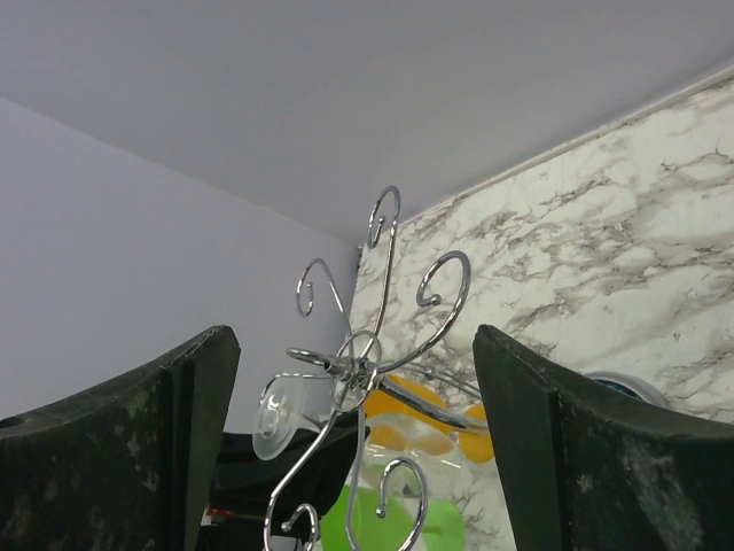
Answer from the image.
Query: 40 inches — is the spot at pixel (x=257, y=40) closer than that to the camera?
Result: yes
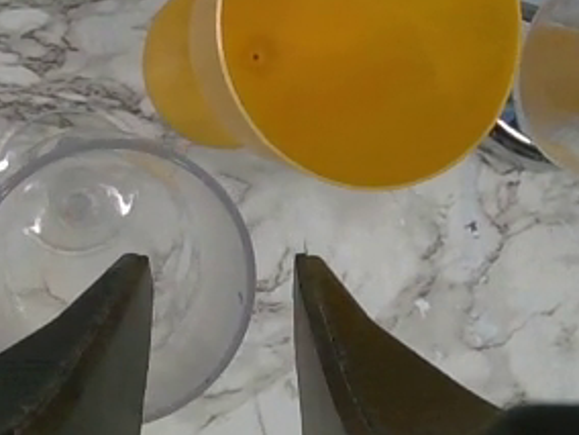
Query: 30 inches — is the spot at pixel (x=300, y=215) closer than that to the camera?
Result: yes
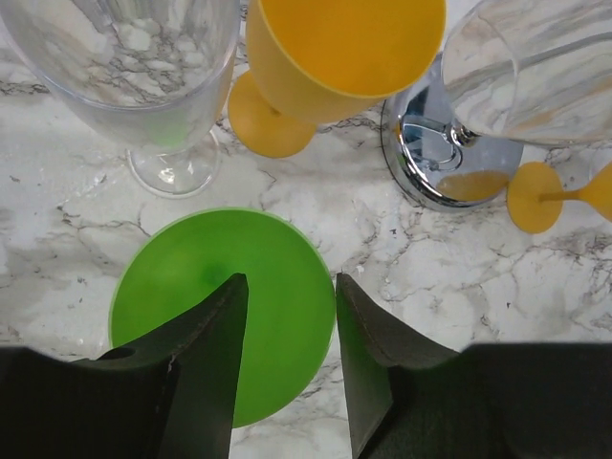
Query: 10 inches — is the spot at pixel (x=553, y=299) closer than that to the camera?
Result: no
